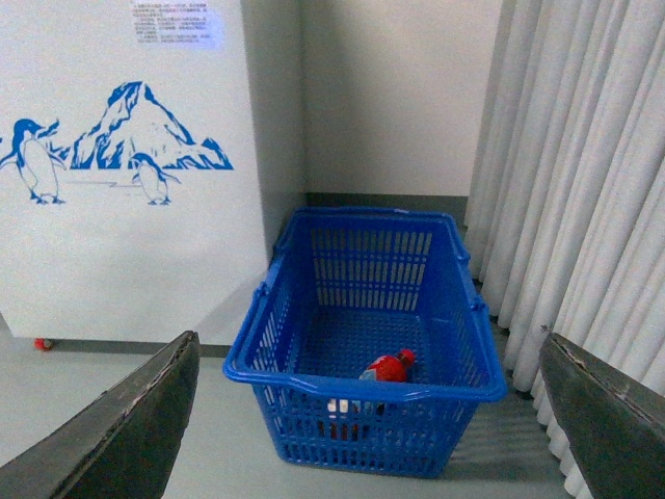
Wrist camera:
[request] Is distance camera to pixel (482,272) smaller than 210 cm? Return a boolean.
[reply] True
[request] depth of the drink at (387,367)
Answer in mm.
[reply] 754
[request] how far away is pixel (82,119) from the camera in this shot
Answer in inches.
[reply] 22.3
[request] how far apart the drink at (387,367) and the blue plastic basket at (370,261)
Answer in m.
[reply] 0.250
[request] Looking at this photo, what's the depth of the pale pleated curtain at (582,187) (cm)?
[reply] 55.6
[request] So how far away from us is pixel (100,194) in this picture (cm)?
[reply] 62.7
